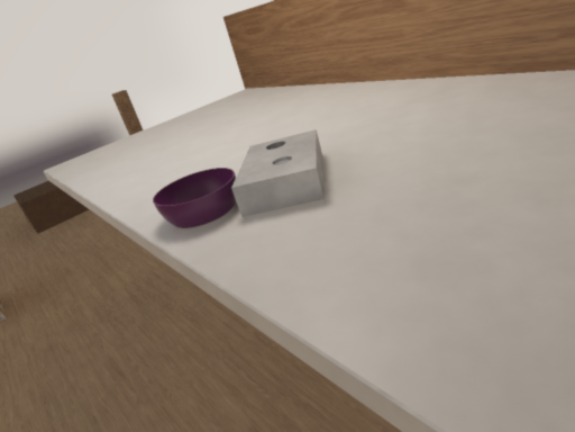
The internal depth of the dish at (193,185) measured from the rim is 4 cm.
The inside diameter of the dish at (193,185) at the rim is 12 cm.
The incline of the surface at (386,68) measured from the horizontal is 90 deg.
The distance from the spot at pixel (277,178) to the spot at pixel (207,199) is 10 cm.
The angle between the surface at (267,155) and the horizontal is 3 deg.
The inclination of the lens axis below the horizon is 25 deg.
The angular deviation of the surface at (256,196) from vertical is 0 deg.
